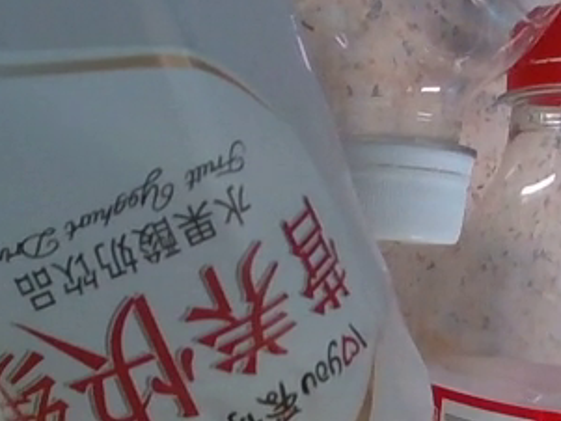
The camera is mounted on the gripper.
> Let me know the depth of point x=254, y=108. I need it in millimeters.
85 mm
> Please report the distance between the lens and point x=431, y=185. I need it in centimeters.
13.3 cm
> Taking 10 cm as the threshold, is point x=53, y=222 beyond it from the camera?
no
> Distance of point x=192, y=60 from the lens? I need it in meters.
0.080 m
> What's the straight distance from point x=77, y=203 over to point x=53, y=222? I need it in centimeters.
0.3 cm
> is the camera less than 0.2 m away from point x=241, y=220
yes
